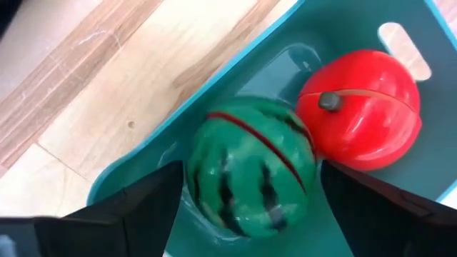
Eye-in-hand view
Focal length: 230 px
From the wrist camera's view, if the gripper slides right, is it moving away from or toward the shiny red ball? toward
If the camera image were mistakenly flipped horizontally, would the shiny red ball appear to the right or left of the gripper? left
